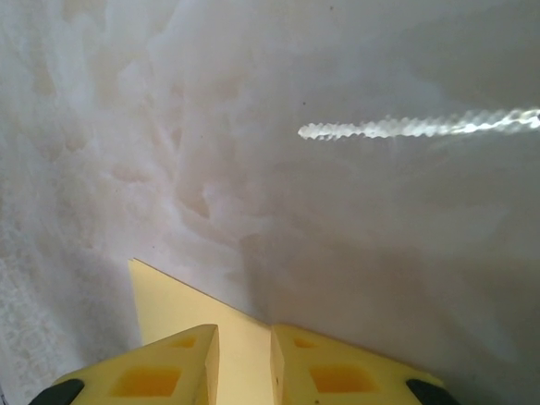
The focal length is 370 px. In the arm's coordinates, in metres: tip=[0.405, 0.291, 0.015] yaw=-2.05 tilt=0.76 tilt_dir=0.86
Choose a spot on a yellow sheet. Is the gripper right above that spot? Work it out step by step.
Yellow sheet: pixel (171, 306)
Spot straight below the gripper: (259, 332)
Error right in the picture ~ -0.039 m
Error up in the picture ~ -0.009 m (measured parallel to the ground, though from here the point appears above the landing spot)
Picture right, in the arm's axes = (cos(yaw), sin(yaw)) = (cos(-2.05), sin(-2.05)) = (-0.461, -0.887)
Picture up, in the arm's axes = (-sin(yaw), cos(yaw)) = (0.887, -0.461)
Move = error right * picture right + error up * picture up = -0.039 * (-0.461, -0.887) + (-0.009) * (0.887, -0.461) = (0.010, 0.039) m
Goal = tip + move = (0.405, 0.291) + (0.010, 0.039) = (0.415, 0.330) m
Length of the move = sqrt(0.010**2 + 0.039**2) = 0.040 m
Lined up (within 0.02 m)? 0.040 >= 0.02, so no
